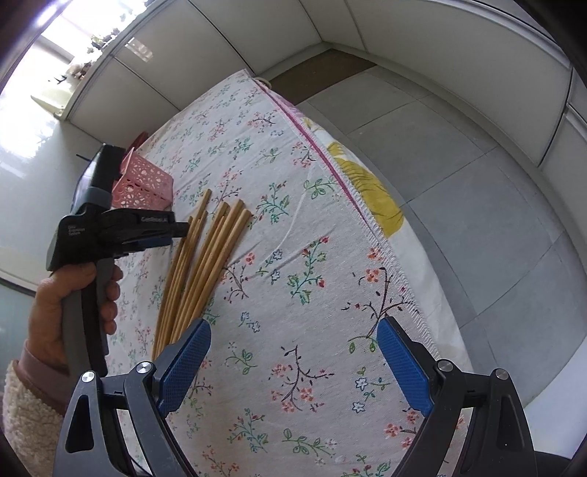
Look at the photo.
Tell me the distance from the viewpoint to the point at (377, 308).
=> 0.140 m
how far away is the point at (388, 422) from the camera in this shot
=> 0.112 m
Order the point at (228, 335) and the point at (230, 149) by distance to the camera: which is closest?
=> the point at (228, 335)
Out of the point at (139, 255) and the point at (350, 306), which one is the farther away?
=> the point at (139, 255)
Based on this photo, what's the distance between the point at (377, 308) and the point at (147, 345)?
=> 0.295 m
